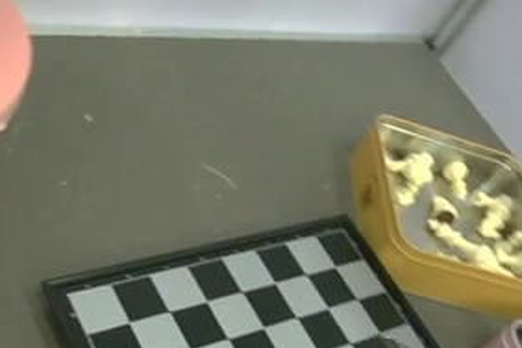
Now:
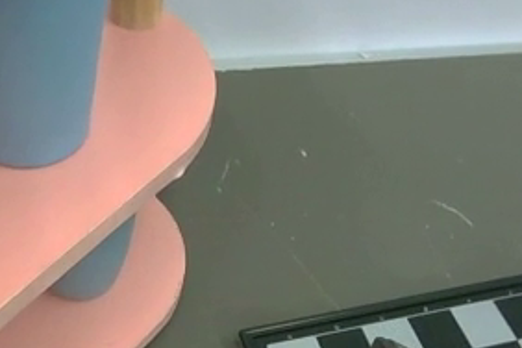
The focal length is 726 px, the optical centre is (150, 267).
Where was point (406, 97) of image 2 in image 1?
[176, 71]
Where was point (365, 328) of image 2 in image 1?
[154, 277]
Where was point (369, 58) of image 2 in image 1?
[142, 33]
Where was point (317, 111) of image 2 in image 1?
[99, 79]
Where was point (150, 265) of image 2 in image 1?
out of view
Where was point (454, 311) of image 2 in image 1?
[225, 261]
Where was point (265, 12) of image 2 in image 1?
out of view
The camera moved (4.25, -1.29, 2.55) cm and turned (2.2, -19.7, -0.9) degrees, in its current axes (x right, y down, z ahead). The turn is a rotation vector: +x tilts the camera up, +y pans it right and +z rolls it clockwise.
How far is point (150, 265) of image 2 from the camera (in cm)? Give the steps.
In image 1: out of view, so can't triangulate
Depth ~ 52.2 cm
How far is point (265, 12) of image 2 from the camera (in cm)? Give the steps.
In image 1: out of view, so can't triangulate
Depth ~ 69.5 cm
